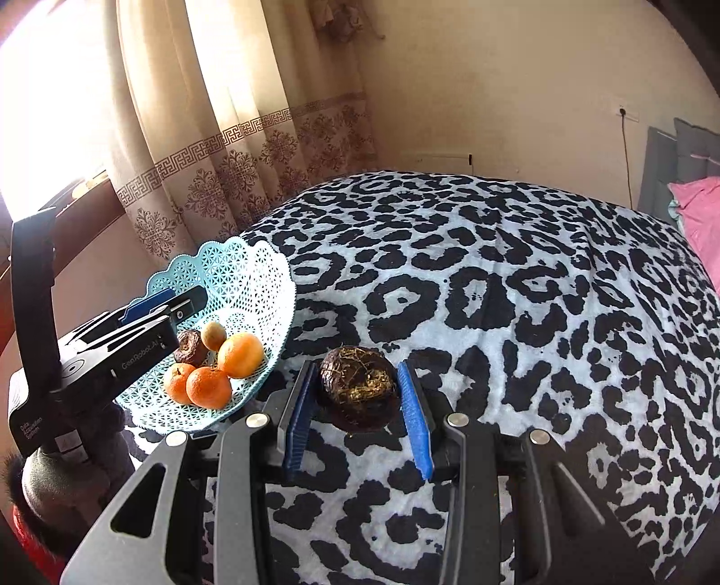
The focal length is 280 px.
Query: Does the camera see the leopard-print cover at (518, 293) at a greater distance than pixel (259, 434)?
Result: yes
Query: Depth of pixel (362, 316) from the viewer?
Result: around 252mm
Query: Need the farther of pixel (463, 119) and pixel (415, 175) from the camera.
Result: pixel (463, 119)
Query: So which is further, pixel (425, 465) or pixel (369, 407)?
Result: pixel (369, 407)
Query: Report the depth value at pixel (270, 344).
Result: around 238mm
